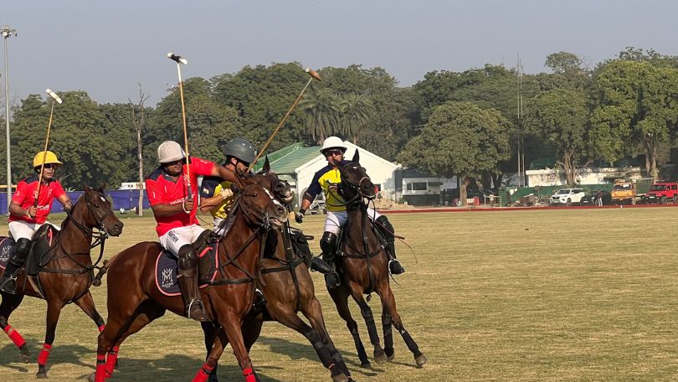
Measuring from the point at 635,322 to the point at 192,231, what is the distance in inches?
286

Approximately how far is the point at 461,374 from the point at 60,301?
4.48m

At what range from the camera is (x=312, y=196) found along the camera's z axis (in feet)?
40.1

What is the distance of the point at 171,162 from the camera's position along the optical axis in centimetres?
1044

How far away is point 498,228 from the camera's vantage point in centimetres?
4585

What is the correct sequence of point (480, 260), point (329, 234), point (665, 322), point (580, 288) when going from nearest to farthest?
1. point (329, 234)
2. point (665, 322)
3. point (580, 288)
4. point (480, 260)

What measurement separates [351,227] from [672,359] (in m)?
3.67

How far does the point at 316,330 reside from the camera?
9645 millimetres

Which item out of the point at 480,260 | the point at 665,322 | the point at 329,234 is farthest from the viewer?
the point at 480,260

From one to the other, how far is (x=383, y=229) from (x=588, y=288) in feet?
28.9

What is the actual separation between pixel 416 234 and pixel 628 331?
29.2 metres

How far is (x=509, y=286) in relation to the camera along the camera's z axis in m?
21.0

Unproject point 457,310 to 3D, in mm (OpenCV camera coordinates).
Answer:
(1859, 1873, 17556)

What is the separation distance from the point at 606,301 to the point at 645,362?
612 centimetres

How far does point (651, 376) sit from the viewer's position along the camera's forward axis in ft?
35.1

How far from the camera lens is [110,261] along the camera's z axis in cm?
1123

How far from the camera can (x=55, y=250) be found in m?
12.5

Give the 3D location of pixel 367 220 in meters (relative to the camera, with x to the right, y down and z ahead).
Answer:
(0.30, 0.31, 11.81)

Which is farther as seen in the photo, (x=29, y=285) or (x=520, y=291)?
(x=520, y=291)

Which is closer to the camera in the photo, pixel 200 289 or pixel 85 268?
pixel 200 289

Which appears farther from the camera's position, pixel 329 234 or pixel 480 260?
pixel 480 260

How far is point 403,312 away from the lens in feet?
57.9

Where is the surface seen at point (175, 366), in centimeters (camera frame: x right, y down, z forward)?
(-186, 199, 1287)
